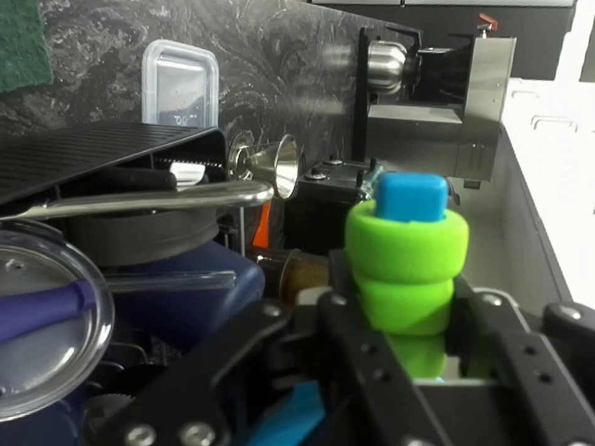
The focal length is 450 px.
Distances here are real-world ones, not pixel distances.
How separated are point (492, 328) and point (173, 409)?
7.6cm

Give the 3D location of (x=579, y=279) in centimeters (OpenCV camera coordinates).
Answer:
(29.3, 5.8, 46.5)

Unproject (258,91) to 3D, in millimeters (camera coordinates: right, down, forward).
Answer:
(-68, -228, 791)

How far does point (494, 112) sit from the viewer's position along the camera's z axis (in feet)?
4.96

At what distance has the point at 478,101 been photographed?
151.2cm

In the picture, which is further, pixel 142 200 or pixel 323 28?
pixel 323 28

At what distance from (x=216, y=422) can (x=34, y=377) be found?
0.14 m

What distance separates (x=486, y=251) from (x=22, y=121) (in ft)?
4.10

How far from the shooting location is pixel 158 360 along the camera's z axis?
353 millimetres

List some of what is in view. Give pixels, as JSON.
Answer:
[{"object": "blue pan", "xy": [291, 420]}]

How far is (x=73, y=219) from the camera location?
0.22 metres

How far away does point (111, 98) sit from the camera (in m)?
0.46

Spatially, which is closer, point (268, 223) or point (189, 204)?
point (189, 204)

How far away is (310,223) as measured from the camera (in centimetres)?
104.4

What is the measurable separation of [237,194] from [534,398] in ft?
0.56

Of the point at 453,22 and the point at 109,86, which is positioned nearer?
the point at 109,86

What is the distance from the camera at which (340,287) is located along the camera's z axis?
13.7cm

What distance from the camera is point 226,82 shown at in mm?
677
